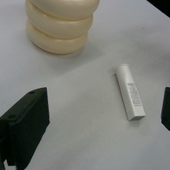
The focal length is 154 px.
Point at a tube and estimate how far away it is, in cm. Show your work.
Location: (129, 91)
Edges: (119, 65), (138, 120)
Size in pixels = sqrt((138 - 119)^2 + (120 - 65)^2) = 58 px
Real size ≈ 9.2 cm
Depth = focal length * real size / size in pixels = 154 * 9.2 / 58 = 24.4 cm
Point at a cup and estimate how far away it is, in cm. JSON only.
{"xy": [60, 25], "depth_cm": 20.7}
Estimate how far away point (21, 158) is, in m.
0.066
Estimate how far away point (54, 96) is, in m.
0.212
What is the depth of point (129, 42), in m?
0.344
